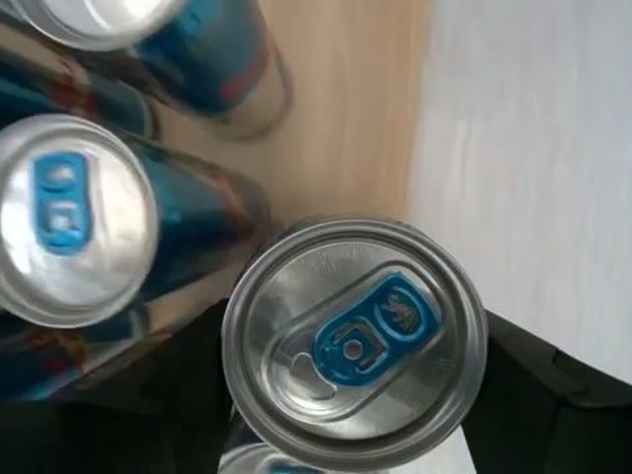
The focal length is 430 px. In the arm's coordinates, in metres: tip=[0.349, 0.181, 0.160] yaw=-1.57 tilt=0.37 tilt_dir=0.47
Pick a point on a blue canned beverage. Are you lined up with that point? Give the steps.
Blue canned beverage: pixel (354, 335)
Going straight down, the gripper lands at: (330, 316)
Gap right in the picture ≈ 0.007 m
Gap up in the picture ≈ 0.000 m
Picture right, in the arm's axes = (cos(yaw), sin(yaw)) = (cos(-1.57), sin(-1.57)) = (0.001, -1.000)
Picture up, in the arm's axes = (-sin(yaw), cos(yaw)) = (1.000, 0.001)
Move = gap right · picture right + gap up · picture up = 0.007 · (0.001, -1.000) + 0.000 · (1.000, 0.001) = (0.000, -0.007) m
New position = tip + move = (0.349, 0.181) + (0.000, -0.007) = (0.349, 0.174) m
Length of the move = √(0.000² + (-0.007)²) = 0.007 m
Lined up (within 0.02 m)? 0.007 < 0.02, so yes
